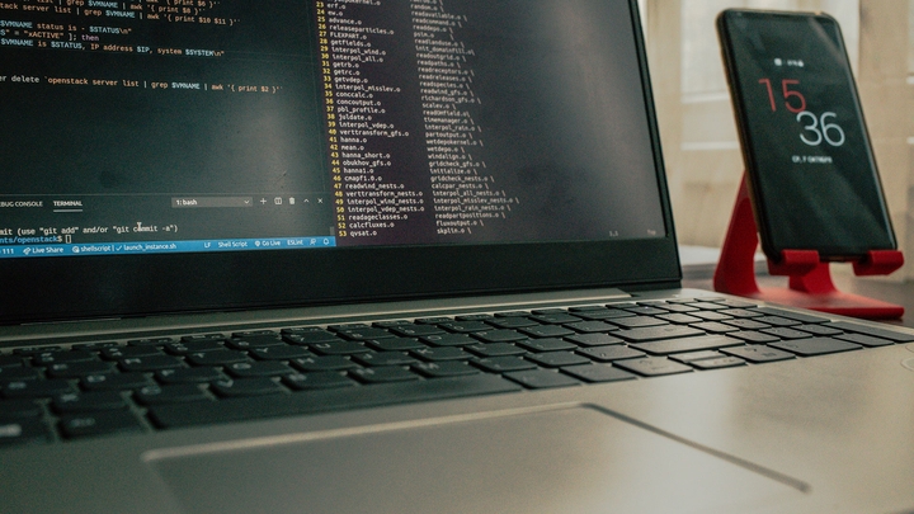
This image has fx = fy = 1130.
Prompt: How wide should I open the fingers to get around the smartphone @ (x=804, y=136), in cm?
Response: roughly 6.2 centimeters

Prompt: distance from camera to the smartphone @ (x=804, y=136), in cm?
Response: roughly 56.1 centimeters

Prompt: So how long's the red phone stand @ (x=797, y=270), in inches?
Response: roughly 3.7 inches

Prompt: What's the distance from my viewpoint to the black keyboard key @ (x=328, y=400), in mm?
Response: roughly 342 millimeters

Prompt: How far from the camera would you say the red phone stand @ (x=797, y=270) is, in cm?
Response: roughly 53.9 centimeters

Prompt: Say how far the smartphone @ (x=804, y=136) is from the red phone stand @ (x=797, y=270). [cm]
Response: roughly 7.1 centimeters

